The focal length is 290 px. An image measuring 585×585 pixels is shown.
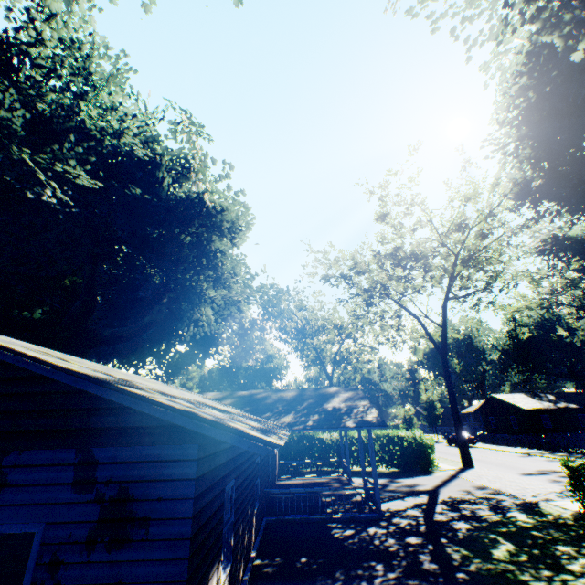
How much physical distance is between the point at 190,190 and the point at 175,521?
18.6 metres

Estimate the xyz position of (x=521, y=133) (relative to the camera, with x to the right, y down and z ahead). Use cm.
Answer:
(1777, -1231, 2270)

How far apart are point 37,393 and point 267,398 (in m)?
13.7

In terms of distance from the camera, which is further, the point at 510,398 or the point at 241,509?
the point at 510,398

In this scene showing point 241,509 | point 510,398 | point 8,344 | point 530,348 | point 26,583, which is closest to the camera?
point 26,583

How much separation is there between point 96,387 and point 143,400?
32.7 inches

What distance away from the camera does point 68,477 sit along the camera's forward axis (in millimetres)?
4387

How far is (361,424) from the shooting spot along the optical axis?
13297 millimetres

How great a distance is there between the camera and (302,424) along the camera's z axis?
13531 mm

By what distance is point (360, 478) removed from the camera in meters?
20.9

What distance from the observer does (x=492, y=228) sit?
25344mm

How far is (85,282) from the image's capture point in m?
17.6

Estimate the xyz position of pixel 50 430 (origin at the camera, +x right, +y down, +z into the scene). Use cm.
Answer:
(-384, 220, 465)

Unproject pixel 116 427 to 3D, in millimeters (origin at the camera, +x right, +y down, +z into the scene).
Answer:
(-2801, 2146, 4656)

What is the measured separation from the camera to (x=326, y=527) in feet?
37.9

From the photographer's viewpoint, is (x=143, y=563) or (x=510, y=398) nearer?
(x=143, y=563)

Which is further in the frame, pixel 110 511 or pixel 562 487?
pixel 562 487

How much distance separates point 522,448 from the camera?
1361 inches

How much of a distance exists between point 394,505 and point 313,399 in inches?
244

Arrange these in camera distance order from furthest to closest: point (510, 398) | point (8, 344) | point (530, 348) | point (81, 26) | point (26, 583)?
1. point (530, 348)
2. point (510, 398)
3. point (81, 26)
4. point (8, 344)
5. point (26, 583)

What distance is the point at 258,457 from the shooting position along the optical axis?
11.2 m

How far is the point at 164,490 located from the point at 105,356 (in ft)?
84.9

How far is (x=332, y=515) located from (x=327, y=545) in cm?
256
